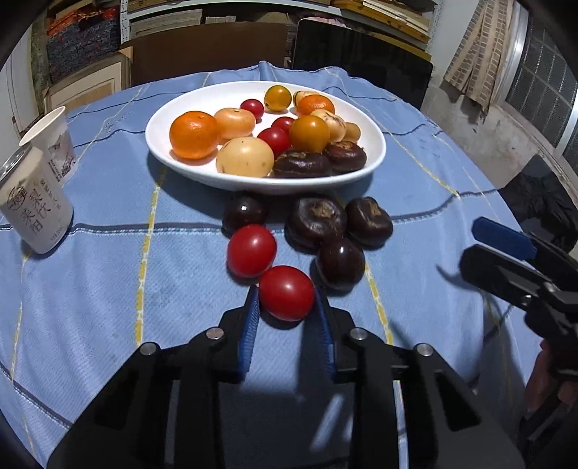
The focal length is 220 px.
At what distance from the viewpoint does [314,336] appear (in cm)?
12.1

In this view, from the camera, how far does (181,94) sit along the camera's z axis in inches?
12.33

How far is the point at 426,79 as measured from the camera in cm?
102.1

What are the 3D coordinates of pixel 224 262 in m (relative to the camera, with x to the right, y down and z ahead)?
(-0.039, 0.016, 0.139)

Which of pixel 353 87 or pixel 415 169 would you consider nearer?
pixel 415 169

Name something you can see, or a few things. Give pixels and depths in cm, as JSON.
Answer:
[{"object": "white plate", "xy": [375, 144], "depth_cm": 20.7}]

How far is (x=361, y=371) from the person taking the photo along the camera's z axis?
0.060m

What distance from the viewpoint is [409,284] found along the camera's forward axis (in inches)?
5.91

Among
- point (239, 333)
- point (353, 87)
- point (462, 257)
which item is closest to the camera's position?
point (239, 333)

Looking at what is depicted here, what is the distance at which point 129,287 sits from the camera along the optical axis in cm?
11.8

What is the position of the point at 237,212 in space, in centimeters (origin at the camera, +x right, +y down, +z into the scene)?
(-3.1, -1.6, 13.9)

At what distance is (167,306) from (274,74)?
489 mm

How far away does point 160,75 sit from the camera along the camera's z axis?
78.1cm

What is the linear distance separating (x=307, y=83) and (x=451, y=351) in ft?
1.677

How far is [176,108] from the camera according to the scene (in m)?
0.211

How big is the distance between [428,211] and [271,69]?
0.456 metres

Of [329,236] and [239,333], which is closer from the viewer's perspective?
[239,333]

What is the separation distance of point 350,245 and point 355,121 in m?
0.201
